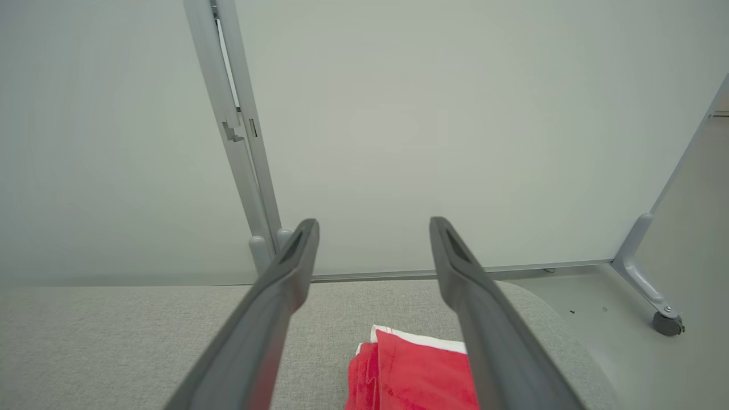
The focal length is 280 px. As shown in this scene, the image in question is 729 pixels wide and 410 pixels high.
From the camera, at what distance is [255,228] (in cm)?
63.3

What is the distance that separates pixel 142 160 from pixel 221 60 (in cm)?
25.3

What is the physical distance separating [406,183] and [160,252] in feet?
1.945

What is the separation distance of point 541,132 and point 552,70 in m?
0.116

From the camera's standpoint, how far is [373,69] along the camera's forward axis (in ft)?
1.542

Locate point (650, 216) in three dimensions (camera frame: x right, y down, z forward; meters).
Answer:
(0.709, 0.026, 0.659)

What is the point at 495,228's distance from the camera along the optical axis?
2.233 feet

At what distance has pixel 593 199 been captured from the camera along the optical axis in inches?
25.46

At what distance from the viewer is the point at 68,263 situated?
653mm

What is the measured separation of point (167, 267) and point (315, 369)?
0.621m

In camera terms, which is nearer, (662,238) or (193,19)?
(193,19)

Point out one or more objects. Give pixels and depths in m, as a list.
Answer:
- red garment (416, 370): 0.211 m

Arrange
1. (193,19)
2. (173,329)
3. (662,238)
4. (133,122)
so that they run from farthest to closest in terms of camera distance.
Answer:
(662,238), (133,122), (193,19), (173,329)

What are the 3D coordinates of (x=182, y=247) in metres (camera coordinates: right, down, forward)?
(-0.420, 0.100, 0.647)

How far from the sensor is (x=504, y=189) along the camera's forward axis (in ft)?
2.034

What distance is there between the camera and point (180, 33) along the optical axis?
0.416m

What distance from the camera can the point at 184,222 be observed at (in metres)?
0.608

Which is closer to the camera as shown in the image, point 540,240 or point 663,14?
point 663,14
